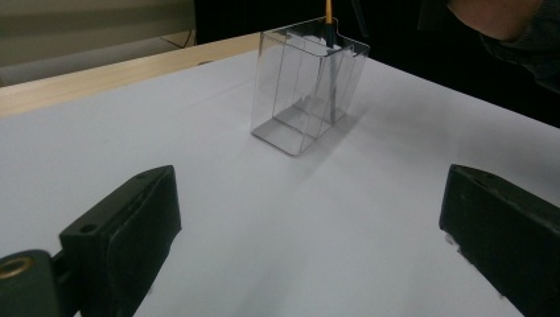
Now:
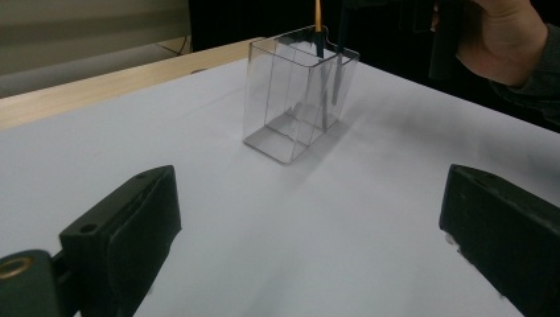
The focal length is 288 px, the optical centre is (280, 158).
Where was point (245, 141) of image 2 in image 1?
[253, 133]
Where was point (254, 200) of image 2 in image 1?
[262, 191]
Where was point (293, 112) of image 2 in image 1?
[303, 105]
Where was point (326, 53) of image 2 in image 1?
[336, 46]
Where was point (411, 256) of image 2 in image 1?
[419, 251]
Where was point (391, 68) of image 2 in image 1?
[397, 64]
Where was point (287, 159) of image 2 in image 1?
[295, 151]
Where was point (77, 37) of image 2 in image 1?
[81, 29]
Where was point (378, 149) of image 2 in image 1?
[386, 144]
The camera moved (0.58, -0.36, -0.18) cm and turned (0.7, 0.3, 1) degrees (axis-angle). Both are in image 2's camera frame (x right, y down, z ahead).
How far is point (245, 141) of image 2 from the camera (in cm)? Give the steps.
Same point in image 1: (253, 133)
Lens distortion: small
With the camera's turn undone = (253, 133) rotated by (-0.7, -0.3, -1) degrees = (251, 137)
Parallax in x = 251 - 245 = 6 px, too small to triangulate
Depth by eye ≈ 29.3 cm
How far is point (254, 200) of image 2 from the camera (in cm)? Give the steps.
Same point in image 1: (262, 191)
Lens distortion: small
With the camera's turn undone = (262, 191) rotated by (-0.7, -0.3, -1) degrees = (261, 195)
Parallax in x = 261 - 254 = 7 px, too small to triangulate
Depth by eye ≈ 24.0 cm
